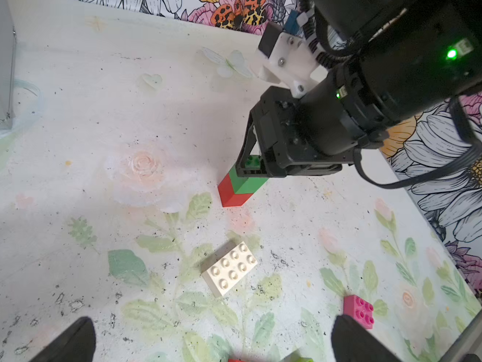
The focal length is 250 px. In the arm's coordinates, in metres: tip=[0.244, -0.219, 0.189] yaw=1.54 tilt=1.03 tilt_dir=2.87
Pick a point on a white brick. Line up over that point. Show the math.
White brick: pixel (237, 262)
Going straight down, the gripper lands at: (148, 338)
Gap right in the image: about 0.093 m
Gap up in the image: about 0.075 m
Image right, in the arm's axes = (cos(yaw), sin(yaw)) = (cos(1.54), sin(1.54)) = (0.031, 1.000)
Image up, in the arm's axes = (-sin(yaw), cos(yaw)) = (-1.000, 0.031)
Move = gap right * image right + gap up * image up = 0.093 * (0.031, 1.000) + 0.075 * (-1.000, 0.031) = (-0.072, 0.095) m
New position = tip + move = (0.244, -0.219) + (-0.072, 0.095) = (0.172, -0.124) m
Length of the move = sqrt((-0.072)^2 + 0.095^2) = 0.119 m
Already lined up (within 0.02 m)? 0.119 >= 0.02, so no
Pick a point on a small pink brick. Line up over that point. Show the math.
Small pink brick: pixel (357, 308)
Going straight down, the gripper lands at: (148, 338)
Gap right in the image: about 0.273 m
Gap up in the image: about 0.034 m
Image right, in the arm's axes = (cos(yaw), sin(yaw)) = (cos(1.54), sin(1.54)) = (0.031, 1.000)
Image up, in the arm's axes = (-sin(yaw), cos(yaw)) = (-1.000, 0.031)
Move = gap right * image right + gap up * image up = 0.273 * (0.031, 1.000) + 0.034 * (-1.000, 0.031) = (-0.026, 0.274) m
New position = tip + move = (0.244, -0.219) + (-0.026, 0.274) = (0.218, 0.055) m
Length of the move = sqrt((-0.026)^2 + 0.274^2) = 0.275 m
Already lined up (within 0.02 m)? 0.275 >= 0.02, so no
